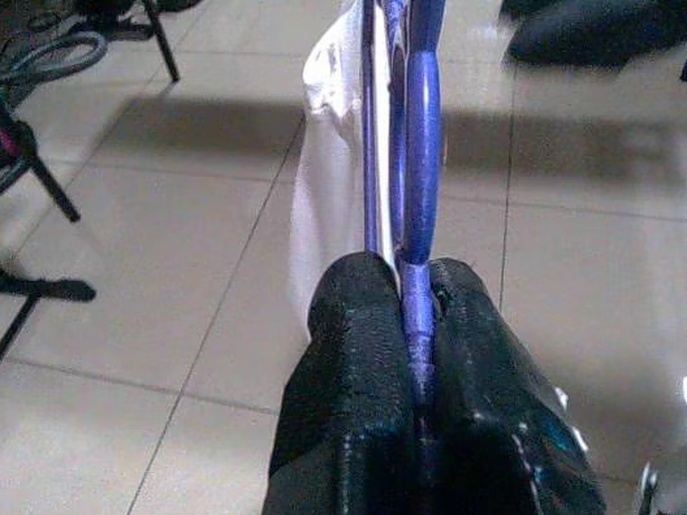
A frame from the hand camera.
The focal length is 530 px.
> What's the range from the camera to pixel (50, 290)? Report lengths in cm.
~106.8 cm
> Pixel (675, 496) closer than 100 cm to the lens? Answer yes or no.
Yes
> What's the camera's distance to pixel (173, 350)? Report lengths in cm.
~98.3 cm
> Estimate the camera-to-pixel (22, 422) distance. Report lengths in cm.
~93.0 cm
